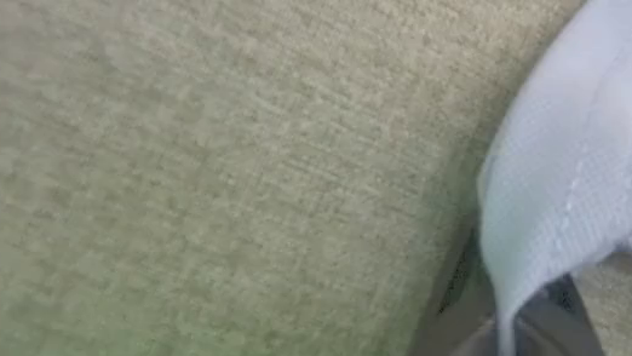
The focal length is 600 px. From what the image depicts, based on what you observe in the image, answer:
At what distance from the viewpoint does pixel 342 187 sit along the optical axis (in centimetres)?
9.5

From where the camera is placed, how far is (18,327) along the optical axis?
0.303 ft

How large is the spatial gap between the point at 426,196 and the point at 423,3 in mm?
32

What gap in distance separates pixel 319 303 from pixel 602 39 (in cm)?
6.6

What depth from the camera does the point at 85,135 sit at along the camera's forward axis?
9.4 centimetres

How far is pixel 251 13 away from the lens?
97 millimetres

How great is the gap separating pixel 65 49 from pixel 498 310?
0.233 feet

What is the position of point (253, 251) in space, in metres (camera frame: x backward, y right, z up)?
(-0.094, -0.009, -0.011)

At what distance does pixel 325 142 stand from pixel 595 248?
0.147 feet

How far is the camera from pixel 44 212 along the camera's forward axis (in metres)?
0.09

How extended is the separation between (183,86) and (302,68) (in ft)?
0.06

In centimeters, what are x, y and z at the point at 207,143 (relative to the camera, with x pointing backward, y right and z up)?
(-9.5, -1.5, 0.5)

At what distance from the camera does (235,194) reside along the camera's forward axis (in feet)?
0.31

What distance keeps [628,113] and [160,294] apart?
77 mm

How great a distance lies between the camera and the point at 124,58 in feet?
0.31

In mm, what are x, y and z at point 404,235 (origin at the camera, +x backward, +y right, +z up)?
(-95, 14, -9)

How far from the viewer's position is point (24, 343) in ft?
0.30

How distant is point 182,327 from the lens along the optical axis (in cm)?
9.3
